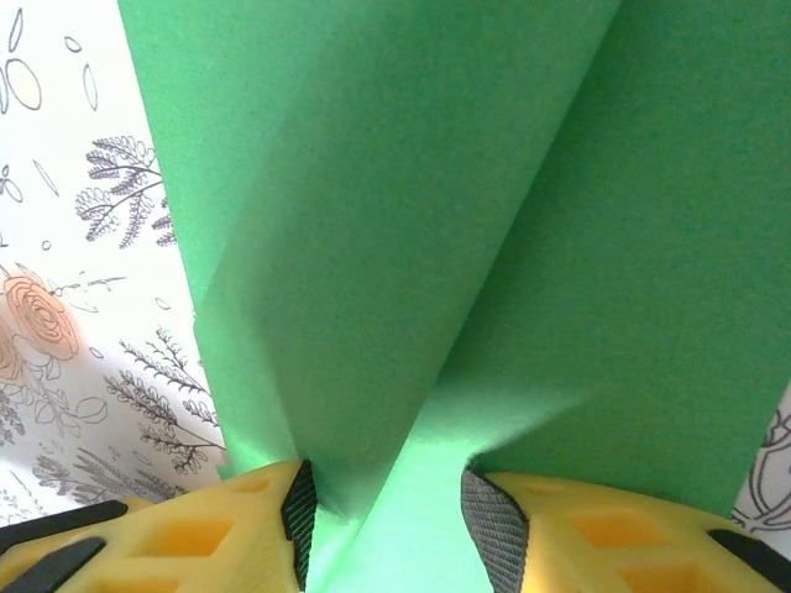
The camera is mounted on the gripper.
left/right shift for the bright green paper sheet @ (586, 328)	right 2.4 centimeters
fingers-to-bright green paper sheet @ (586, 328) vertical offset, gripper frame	up 4.0 centimeters
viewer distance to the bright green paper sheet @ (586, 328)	6.6 centimeters
